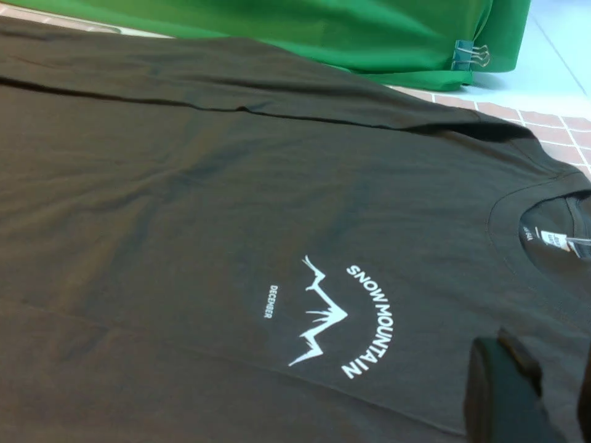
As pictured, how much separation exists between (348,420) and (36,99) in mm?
385

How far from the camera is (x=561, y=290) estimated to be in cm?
37.0

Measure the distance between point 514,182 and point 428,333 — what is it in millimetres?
221

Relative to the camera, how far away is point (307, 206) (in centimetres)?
41.6

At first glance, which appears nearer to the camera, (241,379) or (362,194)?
(241,379)

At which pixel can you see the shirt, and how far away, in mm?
(183, 215), 390 mm

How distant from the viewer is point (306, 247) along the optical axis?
378 millimetres

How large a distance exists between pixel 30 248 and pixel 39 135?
0.14m

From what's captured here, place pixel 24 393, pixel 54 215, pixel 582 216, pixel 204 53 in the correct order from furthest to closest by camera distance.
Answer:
pixel 204 53 → pixel 582 216 → pixel 54 215 → pixel 24 393

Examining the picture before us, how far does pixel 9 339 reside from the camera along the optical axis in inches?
11.53

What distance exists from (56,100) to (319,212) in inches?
9.96

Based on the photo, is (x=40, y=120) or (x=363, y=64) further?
(x=363, y=64)

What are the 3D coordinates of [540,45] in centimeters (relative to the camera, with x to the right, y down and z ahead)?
(37.7, -27.2, 84.1)

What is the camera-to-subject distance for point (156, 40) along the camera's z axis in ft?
2.03

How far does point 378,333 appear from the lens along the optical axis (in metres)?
0.32

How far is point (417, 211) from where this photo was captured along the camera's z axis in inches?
16.89

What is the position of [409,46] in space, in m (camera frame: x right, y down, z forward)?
(0.131, -0.201, 0.638)

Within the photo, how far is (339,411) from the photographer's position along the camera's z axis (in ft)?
0.91
